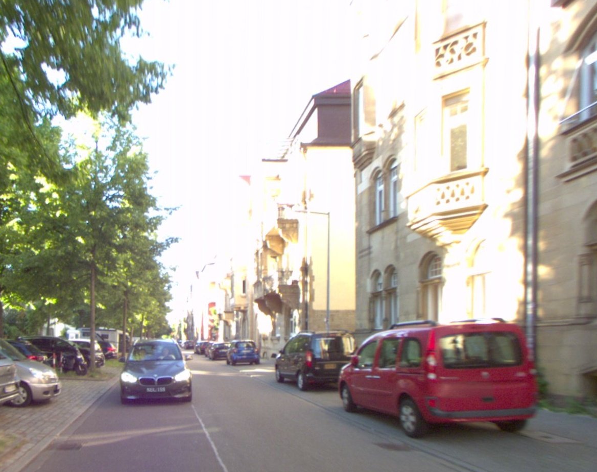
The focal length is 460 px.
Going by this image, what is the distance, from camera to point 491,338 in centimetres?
784

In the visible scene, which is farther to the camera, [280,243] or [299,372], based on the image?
[280,243]

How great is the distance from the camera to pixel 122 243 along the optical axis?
16403 millimetres

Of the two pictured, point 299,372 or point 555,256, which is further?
point 299,372

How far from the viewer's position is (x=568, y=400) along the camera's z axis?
10.1 meters

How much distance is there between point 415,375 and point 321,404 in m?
4.99

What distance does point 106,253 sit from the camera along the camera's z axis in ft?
58.9

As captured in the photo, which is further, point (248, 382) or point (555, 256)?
point (248, 382)

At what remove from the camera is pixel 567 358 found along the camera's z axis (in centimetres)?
1029

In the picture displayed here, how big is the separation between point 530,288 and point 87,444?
9.52 m

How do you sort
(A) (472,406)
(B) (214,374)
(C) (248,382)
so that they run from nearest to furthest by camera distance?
1. (A) (472,406)
2. (C) (248,382)
3. (B) (214,374)

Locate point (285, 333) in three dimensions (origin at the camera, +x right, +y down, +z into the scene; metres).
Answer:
(-0.86, 5.83, 28.77)

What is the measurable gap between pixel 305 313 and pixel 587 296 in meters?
16.5

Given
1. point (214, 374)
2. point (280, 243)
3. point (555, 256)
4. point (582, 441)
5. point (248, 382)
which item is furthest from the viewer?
point (280, 243)

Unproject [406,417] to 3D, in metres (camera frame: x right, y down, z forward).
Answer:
(1.69, 2.93, 7.88)

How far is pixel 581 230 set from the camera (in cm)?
1067

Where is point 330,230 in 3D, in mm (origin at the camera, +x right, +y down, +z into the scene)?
(1087, -144, 22355)

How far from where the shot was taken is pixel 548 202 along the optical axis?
1150cm

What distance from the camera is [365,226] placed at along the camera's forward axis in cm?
1916

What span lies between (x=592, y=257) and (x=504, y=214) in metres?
2.22

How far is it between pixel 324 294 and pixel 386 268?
9060mm

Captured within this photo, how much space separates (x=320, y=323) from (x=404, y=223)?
10.5 m

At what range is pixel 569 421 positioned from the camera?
9743 mm
